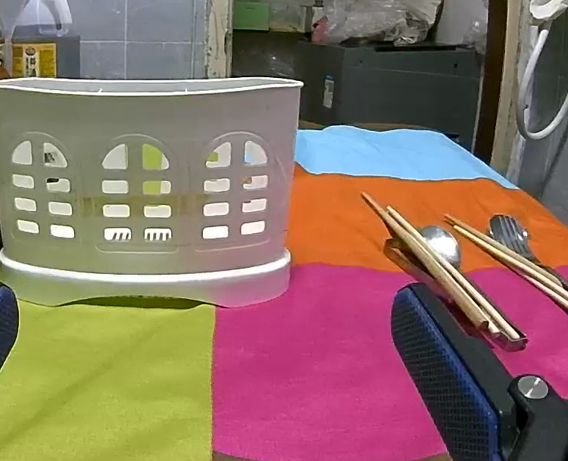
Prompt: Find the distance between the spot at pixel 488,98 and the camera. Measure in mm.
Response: 1087

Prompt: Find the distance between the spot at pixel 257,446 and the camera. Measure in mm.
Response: 179

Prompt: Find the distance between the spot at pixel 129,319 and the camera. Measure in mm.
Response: 246

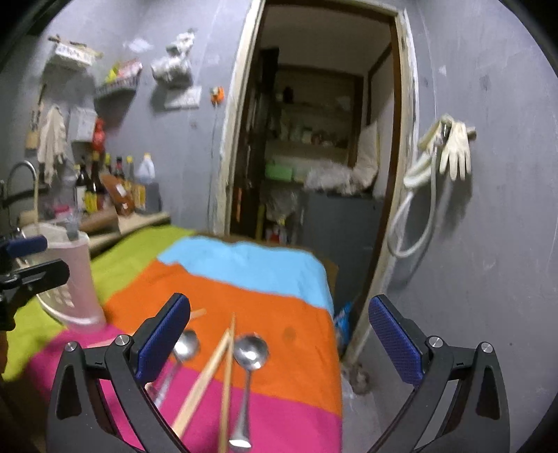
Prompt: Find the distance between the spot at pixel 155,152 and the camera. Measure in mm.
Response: 779

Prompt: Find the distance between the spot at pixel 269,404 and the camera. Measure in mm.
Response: 165

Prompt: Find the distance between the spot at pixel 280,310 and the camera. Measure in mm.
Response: 323

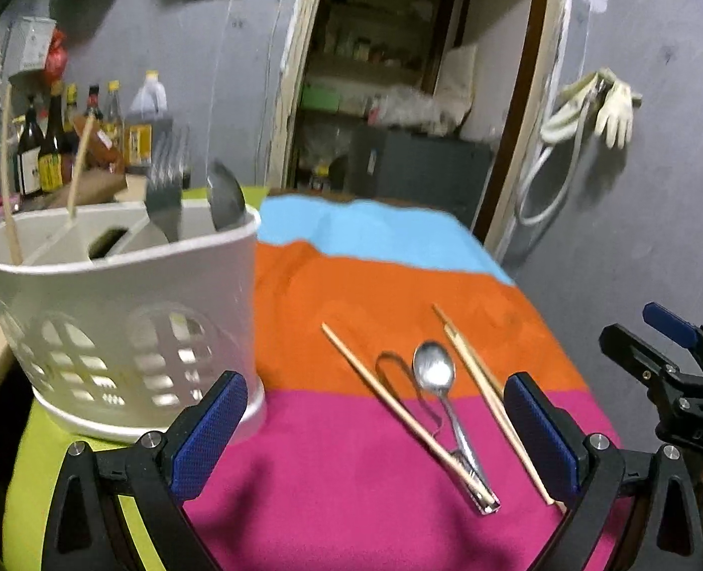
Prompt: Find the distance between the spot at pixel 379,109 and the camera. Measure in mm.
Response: 1132

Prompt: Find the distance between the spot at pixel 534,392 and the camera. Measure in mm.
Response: 82

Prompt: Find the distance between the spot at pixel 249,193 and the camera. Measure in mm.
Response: 492

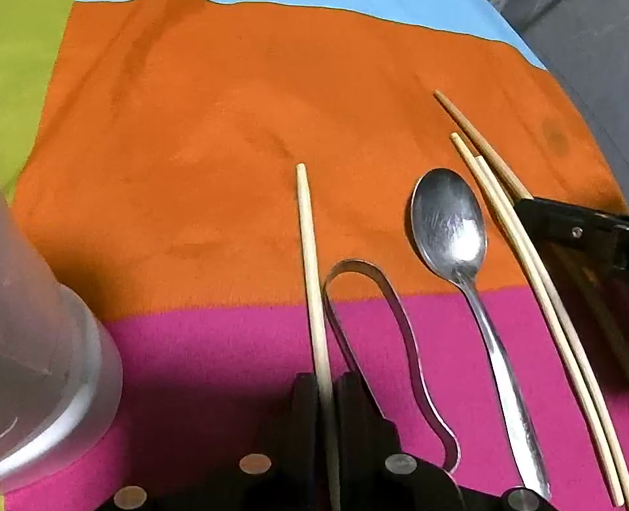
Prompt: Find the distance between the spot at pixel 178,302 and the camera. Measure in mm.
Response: 127

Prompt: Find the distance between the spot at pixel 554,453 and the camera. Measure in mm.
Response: 126

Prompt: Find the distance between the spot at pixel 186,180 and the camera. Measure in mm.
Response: 148

